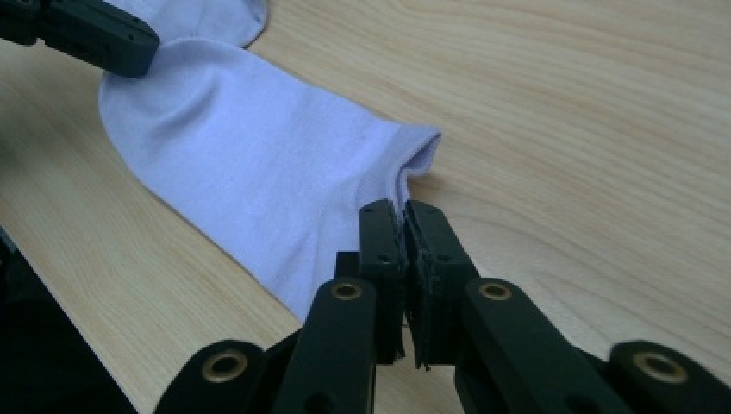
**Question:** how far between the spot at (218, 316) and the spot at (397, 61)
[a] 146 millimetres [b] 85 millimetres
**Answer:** a

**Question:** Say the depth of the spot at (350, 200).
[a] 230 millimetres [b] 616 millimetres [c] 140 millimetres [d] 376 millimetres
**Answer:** c

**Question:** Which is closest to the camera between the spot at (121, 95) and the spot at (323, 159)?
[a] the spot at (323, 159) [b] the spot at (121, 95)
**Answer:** a

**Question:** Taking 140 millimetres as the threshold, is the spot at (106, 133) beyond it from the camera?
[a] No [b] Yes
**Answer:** b

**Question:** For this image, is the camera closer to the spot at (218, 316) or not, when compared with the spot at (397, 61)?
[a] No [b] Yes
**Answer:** b

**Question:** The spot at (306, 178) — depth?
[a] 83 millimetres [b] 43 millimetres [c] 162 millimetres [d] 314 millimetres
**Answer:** c

